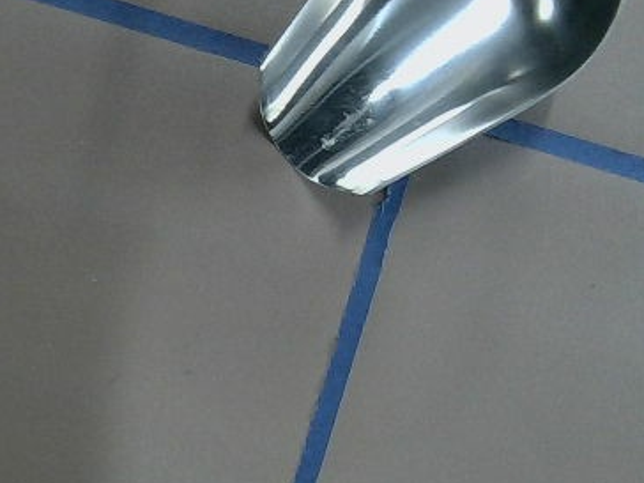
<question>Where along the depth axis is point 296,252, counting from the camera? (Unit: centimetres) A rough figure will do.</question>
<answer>The camera is 35 centimetres from point 296,252.</answer>
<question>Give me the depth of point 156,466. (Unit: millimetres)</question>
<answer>It's roughly 347 millimetres from the lens.</answer>
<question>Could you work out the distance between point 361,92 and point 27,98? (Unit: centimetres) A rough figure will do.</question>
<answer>roughly 14 centimetres</answer>
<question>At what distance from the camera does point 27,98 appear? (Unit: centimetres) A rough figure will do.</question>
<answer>About 34 centimetres.</answer>
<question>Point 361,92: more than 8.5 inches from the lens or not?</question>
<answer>Yes.</answer>
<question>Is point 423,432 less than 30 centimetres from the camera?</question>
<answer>No.</answer>
